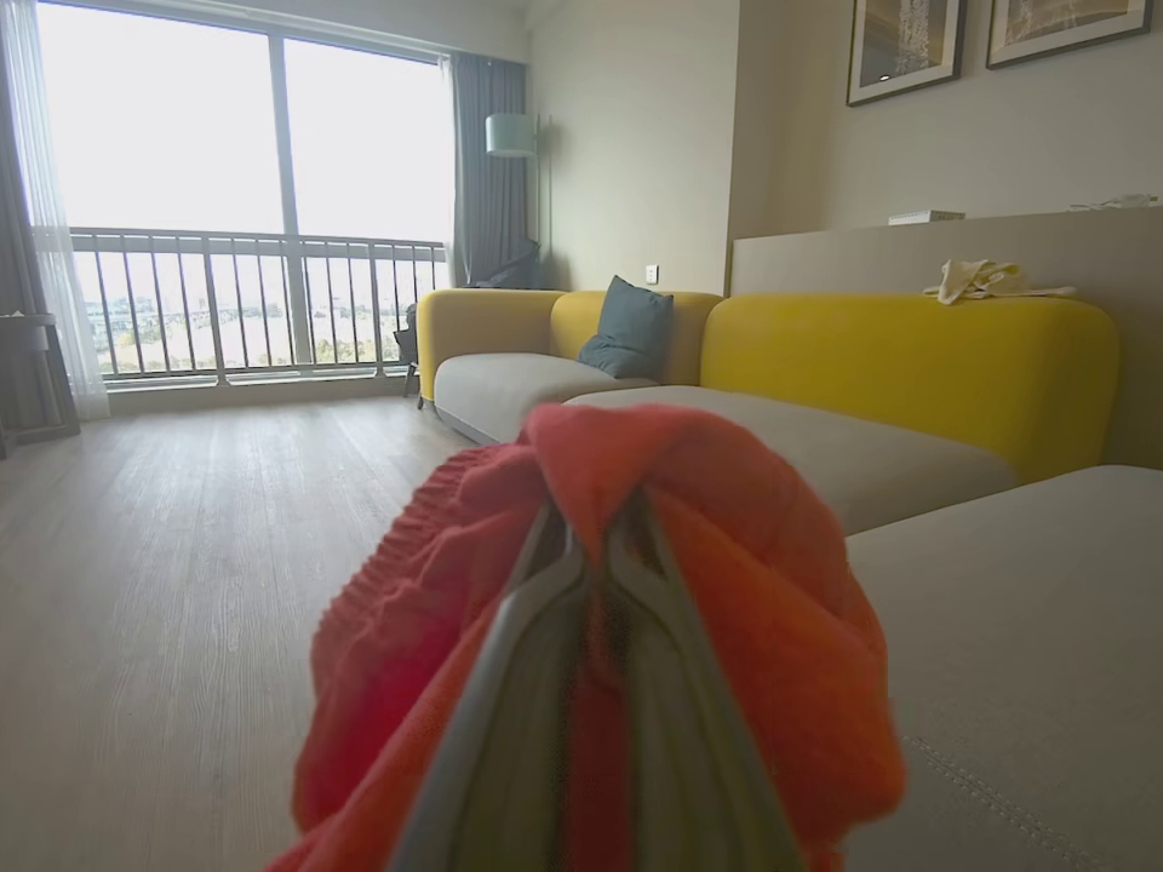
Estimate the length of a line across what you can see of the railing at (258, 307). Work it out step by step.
Real size ≈ 72.2 cm
Edge pixels: (258, 372), (259, 234)
Size in pixels = √((259 − 258)² + (372 − 234)²) = 138 px
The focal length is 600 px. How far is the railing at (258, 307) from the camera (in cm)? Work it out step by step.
Distance = focal length × real size / size in pixels = 600 × 72.2 / 138 = 313.9 cm
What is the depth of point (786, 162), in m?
2.394
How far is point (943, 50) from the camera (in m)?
1.807
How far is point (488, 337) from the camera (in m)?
2.860
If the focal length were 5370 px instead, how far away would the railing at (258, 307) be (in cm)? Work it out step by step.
Distance = focal length × real size / size in pixels = 5370 × 72.2 / 138 = 2809.5 cm
